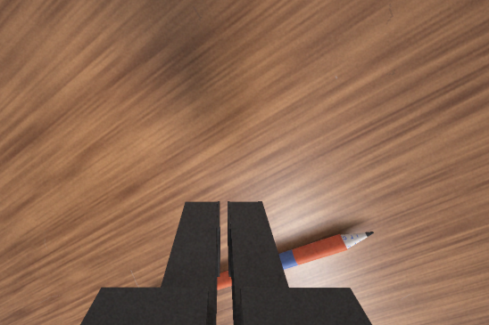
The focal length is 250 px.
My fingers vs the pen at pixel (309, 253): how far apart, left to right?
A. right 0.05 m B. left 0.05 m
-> A
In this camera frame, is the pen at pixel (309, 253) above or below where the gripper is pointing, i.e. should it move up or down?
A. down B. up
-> A
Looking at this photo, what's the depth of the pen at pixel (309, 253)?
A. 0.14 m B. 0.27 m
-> A
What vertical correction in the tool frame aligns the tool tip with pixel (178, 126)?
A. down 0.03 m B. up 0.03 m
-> B
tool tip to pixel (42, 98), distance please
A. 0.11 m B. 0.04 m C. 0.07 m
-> A
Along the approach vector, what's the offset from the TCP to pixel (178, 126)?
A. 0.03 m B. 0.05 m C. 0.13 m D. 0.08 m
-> A
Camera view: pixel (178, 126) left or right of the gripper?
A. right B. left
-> B
